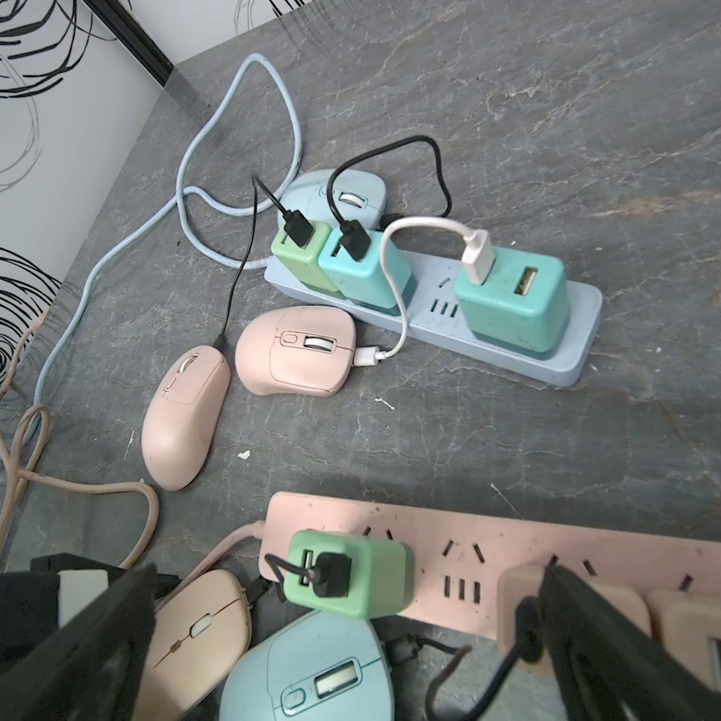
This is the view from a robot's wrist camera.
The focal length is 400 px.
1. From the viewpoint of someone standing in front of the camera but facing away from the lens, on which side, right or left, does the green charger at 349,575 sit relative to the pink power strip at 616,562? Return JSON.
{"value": "left"}
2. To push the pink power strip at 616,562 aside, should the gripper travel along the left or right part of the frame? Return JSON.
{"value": "right"}
